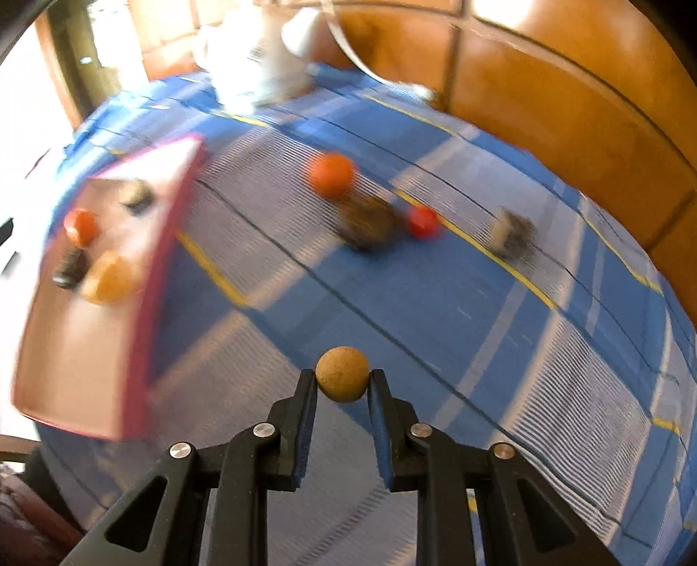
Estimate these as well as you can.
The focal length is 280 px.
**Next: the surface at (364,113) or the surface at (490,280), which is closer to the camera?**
surface at (490,280)

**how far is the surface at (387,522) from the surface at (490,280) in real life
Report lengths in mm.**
175

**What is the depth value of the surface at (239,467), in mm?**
57

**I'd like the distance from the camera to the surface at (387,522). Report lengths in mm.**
105

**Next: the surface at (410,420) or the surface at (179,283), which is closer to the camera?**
surface at (410,420)

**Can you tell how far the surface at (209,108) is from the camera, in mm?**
357

